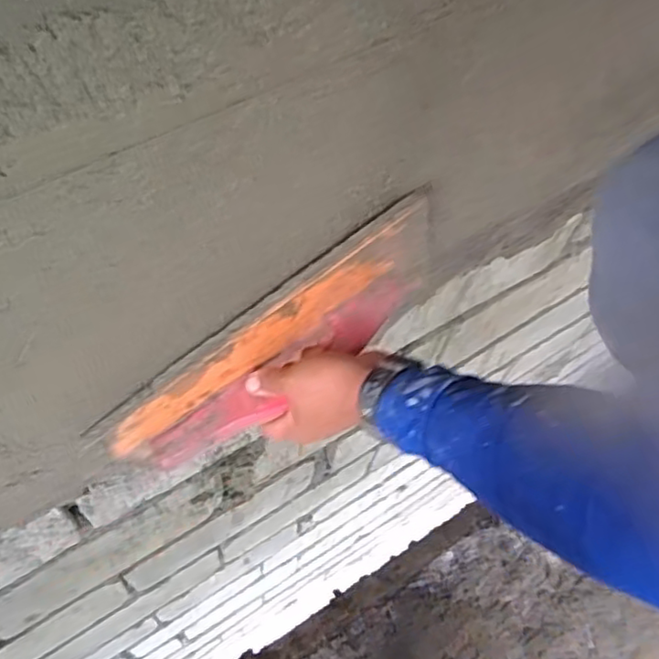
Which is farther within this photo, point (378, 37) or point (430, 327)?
point (430, 327)

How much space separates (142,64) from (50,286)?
140 mm

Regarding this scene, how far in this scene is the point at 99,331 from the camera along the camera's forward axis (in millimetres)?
418

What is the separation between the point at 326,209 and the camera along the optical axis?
0.485 meters

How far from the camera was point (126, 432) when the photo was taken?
51.6cm

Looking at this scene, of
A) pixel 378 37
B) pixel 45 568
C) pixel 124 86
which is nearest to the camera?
pixel 124 86

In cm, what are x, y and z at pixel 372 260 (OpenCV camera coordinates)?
(3.2, -5.7, 54.1)

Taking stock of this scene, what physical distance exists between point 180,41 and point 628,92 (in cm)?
52.9

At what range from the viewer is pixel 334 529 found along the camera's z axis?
6.389 ft

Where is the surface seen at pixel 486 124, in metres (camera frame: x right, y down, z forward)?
(0.123, -0.166, 0.539)

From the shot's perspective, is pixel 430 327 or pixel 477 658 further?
pixel 430 327

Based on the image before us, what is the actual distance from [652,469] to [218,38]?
32.7cm

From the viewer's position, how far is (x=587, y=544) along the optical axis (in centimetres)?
36.2

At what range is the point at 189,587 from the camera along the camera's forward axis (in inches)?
55.20

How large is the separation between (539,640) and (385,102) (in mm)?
406

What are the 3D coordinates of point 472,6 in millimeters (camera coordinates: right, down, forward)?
(86, -202, 417)

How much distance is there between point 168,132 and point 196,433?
0.301 m

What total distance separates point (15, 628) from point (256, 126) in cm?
91.5

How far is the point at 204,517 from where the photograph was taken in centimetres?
104.3

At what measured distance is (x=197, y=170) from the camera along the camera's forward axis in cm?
36.8

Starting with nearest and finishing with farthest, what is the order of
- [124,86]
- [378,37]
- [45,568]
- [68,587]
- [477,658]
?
[124,86] < [378,37] < [477,658] < [45,568] < [68,587]

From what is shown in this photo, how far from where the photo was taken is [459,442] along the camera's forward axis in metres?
0.431
